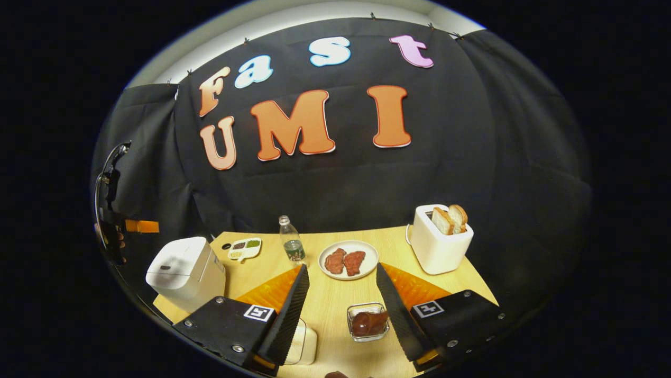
Input: Depth to point column 242, row 288, please. (in cm) Round it. Just the number.
Output: 41
Input: Say the depth of point column 312, row 92. (in cm) Round it. Just the number.
Output: 59
Input: Based on this photo, what's the distance between point column 312, row 92 and point column 370, row 197? (in cm) Round it. Just the number.
Output: 57
Input: What's the depth to point column 370, row 197? (in cm) Round it. Just the number.
Output: 74
Input: Which sits closer to the camera, point column 452, row 120 or point column 269, row 272, in this frame?
Output: point column 269, row 272
Input: What distance is point column 212, row 120 from the camera at? (in cm) Round it. Just the number.
Output: 64
Input: How far does point column 452, row 120 sit from point column 297, row 194? (in cm) Round it. Just the number.
Output: 82
